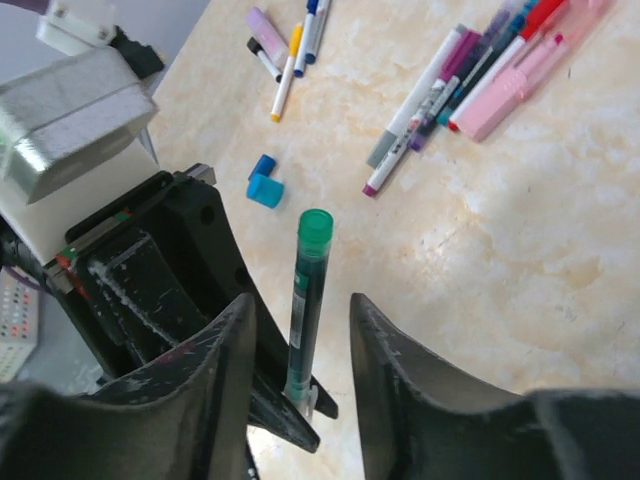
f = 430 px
Input: Could you estimate how far the blue cap @ (266, 190) is from the fingertips of the gripper?
Output: Measured at the fingertips, my distance to the blue cap @ (266, 190) is 27.5 cm.
Input: Tell me which way, left or right, the TCP should go for the yellow-ended pen.
Output: Relative to my fingers, the yellow-ended pen is on my left.
Input: How far should I advance the hand so its fingertips are level with the yellow-ended pen?
Output: The yellow-ended pen lies ahead of the gripper tips, along the gripper axis, by 39.6 cm.
